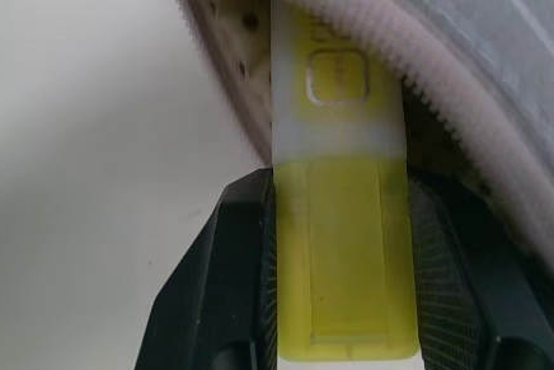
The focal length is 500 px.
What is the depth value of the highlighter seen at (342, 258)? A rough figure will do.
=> about 3 inches
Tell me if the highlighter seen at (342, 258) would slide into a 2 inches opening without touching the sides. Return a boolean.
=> true
